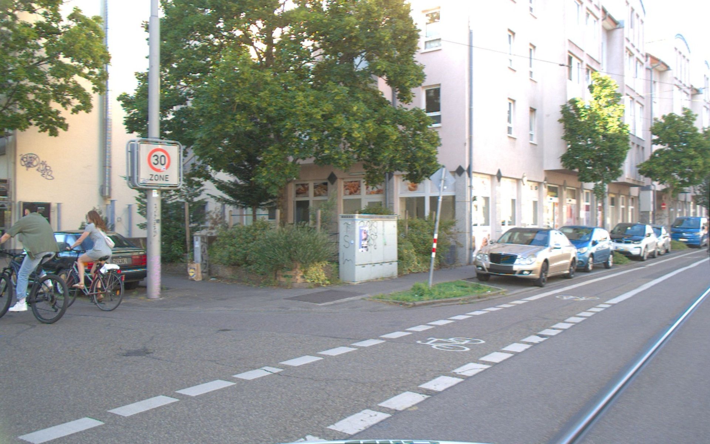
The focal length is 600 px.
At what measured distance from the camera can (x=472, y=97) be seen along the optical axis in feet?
69.6

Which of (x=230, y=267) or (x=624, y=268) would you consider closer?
(x=230, y=267)

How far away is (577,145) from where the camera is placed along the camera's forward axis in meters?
25.3

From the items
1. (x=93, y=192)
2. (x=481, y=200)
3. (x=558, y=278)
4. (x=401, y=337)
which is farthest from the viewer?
(x=93, y=192)

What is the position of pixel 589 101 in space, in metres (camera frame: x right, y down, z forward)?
(9.67, -4.72, 25.26)

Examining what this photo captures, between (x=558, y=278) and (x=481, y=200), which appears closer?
(x=558, y=278)

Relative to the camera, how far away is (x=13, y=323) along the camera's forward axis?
31.0 ft

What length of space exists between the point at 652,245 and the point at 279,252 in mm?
21060

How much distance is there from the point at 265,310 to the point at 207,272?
5562 mm

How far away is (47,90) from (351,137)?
1862 centimetres

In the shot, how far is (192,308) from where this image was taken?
11.3 m

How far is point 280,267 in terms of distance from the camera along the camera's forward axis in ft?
46.9

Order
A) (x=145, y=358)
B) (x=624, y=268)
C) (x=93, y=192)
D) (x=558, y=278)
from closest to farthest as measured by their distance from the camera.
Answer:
(x=145, y=358) → (x=558, y=278) → (x=624, y=268) → (x=93, y=192)

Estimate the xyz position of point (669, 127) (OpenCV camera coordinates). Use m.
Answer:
(19.11, -5.34, 36.98)

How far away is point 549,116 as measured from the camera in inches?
1078

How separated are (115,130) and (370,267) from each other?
18.8 metres

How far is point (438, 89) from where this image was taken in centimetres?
2409

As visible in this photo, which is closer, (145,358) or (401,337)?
(145,358)

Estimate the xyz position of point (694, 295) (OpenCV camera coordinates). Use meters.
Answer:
(6.89, 1.52, 12.32)

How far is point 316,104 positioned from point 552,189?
18.1 m

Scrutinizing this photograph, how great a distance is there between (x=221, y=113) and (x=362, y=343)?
8935 millimetres

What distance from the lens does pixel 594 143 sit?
24522 millimetres

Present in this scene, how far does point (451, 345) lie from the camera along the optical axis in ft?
24.4
